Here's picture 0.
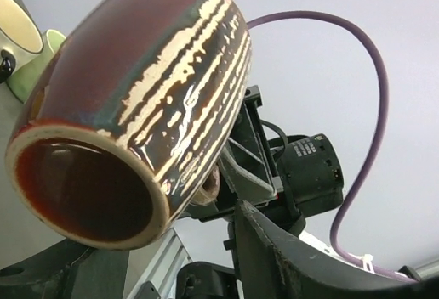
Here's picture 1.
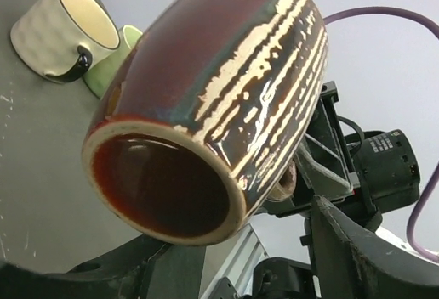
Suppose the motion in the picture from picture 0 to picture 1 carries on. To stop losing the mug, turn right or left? Right.
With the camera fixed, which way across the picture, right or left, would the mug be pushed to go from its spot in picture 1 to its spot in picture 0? Left.
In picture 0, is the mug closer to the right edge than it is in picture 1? No.
